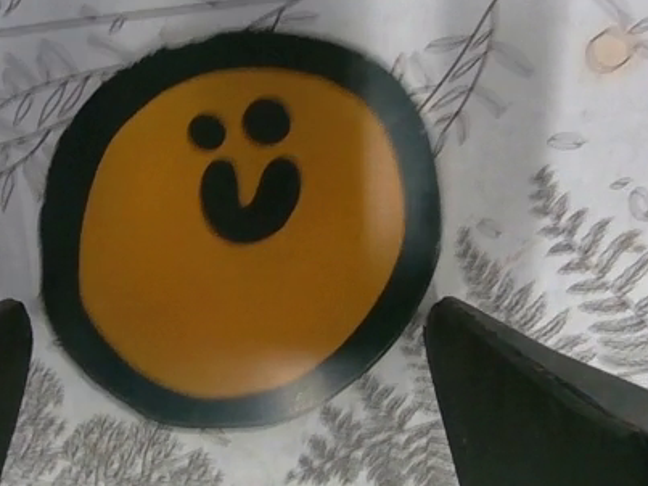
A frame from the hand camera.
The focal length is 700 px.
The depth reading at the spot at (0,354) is 12.4 centimeters.
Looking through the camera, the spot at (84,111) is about 13.6 centimeters away.
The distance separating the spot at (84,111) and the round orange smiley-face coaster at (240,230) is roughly 4.0 centimeters.
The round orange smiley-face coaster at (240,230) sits 14.7 centimeters from the camera.
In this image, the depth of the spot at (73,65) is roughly 13.3 centimeters.
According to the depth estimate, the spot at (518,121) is 14.6 centimeters from the camera.
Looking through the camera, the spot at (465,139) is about 14.6 centimeters away.
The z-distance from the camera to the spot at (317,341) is 15.6 centimeters.
